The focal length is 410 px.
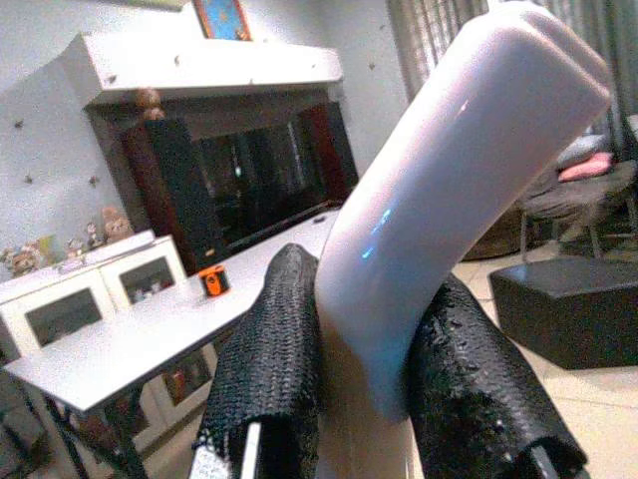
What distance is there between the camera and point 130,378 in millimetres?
801

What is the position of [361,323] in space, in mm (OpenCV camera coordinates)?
(7, 15, 69)

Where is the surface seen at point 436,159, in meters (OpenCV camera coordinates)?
(0.018, -0.012, 0.063)

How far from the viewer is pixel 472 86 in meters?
0.062

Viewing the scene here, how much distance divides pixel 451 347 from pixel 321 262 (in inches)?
1.07

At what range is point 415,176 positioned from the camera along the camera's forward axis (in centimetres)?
6.4

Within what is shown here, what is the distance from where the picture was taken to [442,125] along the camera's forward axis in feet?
0.207

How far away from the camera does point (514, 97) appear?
0.061m

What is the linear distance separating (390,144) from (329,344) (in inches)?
1.45

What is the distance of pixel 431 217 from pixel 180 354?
2.892 ft

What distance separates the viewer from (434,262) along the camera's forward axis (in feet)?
0.217

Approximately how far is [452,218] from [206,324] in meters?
0.947

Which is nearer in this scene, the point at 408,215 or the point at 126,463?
the point at 408,215

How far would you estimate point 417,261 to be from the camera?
0.216 ft

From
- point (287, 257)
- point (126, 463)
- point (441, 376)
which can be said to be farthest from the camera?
point (126, 463)

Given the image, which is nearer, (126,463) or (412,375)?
(412,375)

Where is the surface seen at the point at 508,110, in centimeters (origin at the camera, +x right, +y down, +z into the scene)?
(2.9, -1.9, 6.1)

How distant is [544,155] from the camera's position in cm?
6.4

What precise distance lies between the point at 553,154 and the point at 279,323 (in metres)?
0.052

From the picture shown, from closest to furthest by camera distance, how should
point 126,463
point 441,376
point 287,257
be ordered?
point 441,376, point 287,257, point 126,463

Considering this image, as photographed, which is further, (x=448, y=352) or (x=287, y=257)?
(x=287, y=257)

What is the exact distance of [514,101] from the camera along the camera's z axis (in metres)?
0.061
